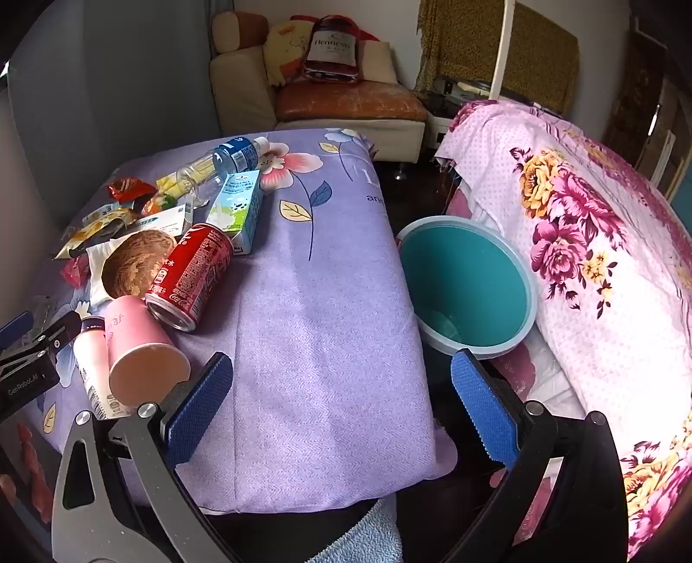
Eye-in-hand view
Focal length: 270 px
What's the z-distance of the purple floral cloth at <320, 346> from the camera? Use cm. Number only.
21.8
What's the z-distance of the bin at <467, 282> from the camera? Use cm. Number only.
46.8
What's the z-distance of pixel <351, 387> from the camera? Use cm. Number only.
19.8
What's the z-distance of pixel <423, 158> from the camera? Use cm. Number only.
133.4
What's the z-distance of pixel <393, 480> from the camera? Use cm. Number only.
15.2
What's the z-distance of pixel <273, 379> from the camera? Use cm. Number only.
20.1
